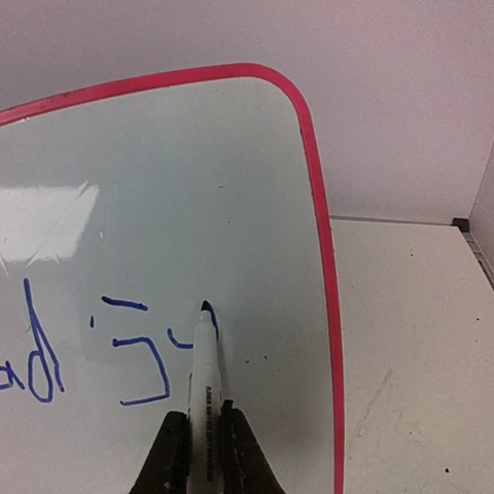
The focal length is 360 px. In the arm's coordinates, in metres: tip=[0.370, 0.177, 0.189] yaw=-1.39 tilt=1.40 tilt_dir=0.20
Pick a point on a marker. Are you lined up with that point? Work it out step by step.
Marker: pixel (206, 481)
Going straight down, the gripper lands at: (210, 425)
Offset right in the picture ≈ -0.001 m
Offset up in the picture ≈ -0.020 m
Picture right, in the arm's axes = (cos(yaw), sin(yaw)) = (cos(-1.39), sin(-1.39)) = (0.180, -0.984)
Picture up, in the arm's axes = (-sin(yaw), cos(yaw)) = (0.984, 0.180)
Move = offset right × picture right + offset up × picture up = -0.001 × (0.180, -0.984) + (-0.020) × (0.984, 0.180) = (-0.020, -0.003) m
New position = tip + move = (0.370, 0.177) + (-0.020, -0.003) = (0.350, 0.174) m
Length of the move = √((-0.020)² + (-0.003)²) = 0.02022 m
Lined up (within 0.02 m)? 0.02022 ≥ 0.02, so no
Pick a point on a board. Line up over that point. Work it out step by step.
Board: pixel (62, 231)
Going straight down, the gripper lands at: (210, 425)
Offset right in the picture ≈ -0.052 m
Offset up in the picture ≈ 0.060 m
Picture right, in the arm's axes = (cos(yaw), sin(yaw)) = (cos(-1.39), sin(-1.39)) = (0.180, -0.984)
Picture up, in the arm's axes = (-sin(yaw), cos(yaw)) = (0.984, 0.180)
Move = offset right × picture right + offset up × picture up = -0.052 × (0.180, -0.984) + 0.060 × (0.984, 0.180) = (0.050, 0.062) m
New position = tip + move = (0.370, 0.177) + (0.050, 0.062) = (0.420, 0.239) m
Length of the move = √(0.050² + 0.062²) = 0.080 m
Lined up before the move (within 0.02 m)? 0.080 ≥ 0.02, so no
